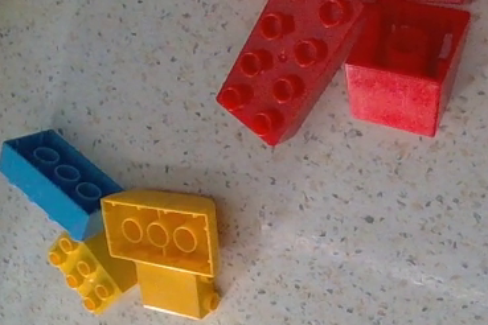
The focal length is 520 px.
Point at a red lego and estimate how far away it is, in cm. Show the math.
Position in the image: (292, 52)
Opposite edges: (253, 28), (335, 74)
Size in the image = sqrt((335 - 253)**2 + (74 - 28)**2) = 94 px
True size ~ 3.5 cm
Depth = focal length * true size / size in the image = 520 * 3.5 / 94 = 19.4 cm
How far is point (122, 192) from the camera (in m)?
0.26
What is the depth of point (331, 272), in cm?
23.5
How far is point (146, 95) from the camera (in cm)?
25.0
